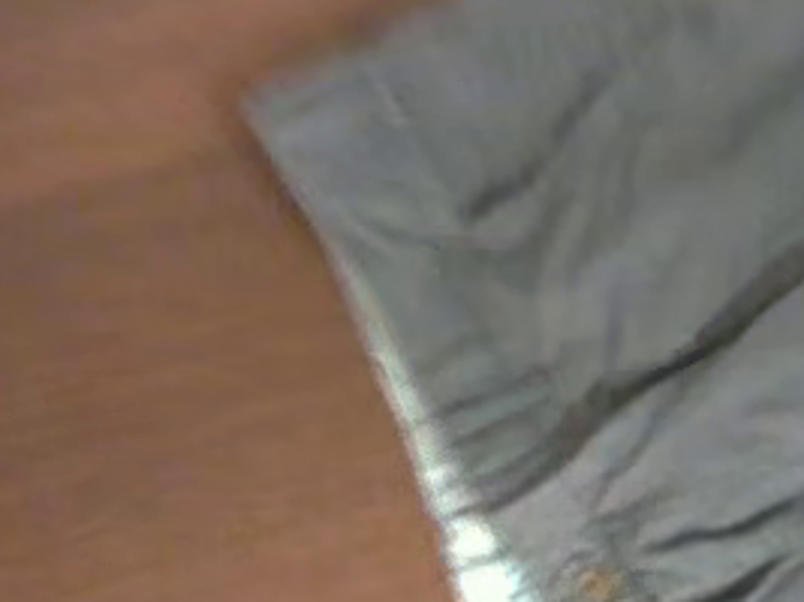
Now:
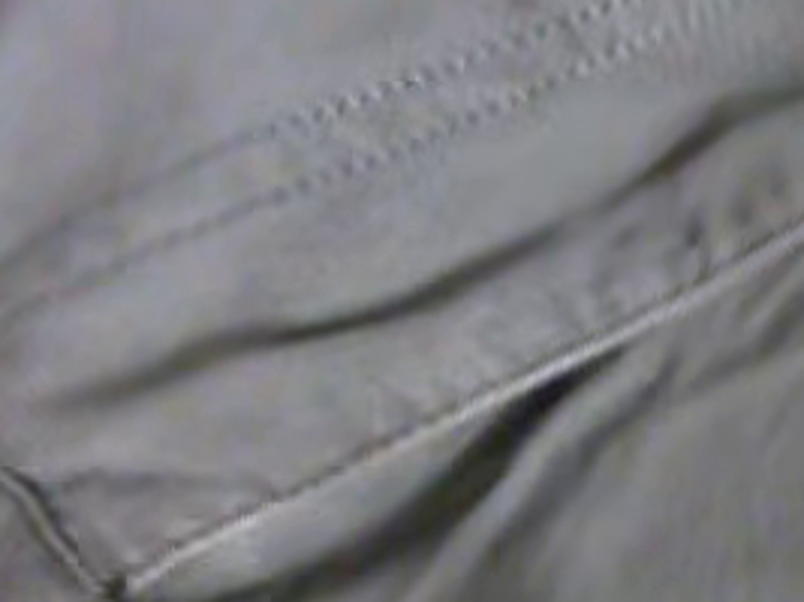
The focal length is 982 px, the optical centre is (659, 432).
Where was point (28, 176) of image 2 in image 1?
[637, 471]
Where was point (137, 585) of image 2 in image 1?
out of view
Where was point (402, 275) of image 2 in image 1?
[748, 513]
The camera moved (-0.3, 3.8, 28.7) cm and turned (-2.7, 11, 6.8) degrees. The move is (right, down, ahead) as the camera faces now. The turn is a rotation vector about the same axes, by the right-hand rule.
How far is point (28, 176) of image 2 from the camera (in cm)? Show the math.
Match in image 1: (637, 471)
Lens distortion: too large to triangulate
Estimated depth ≈ 13.4 cm
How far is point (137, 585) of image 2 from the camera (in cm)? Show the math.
Match in image 1: out of view, so can't triangulate
Estimated depth ≈ 13.3 cm
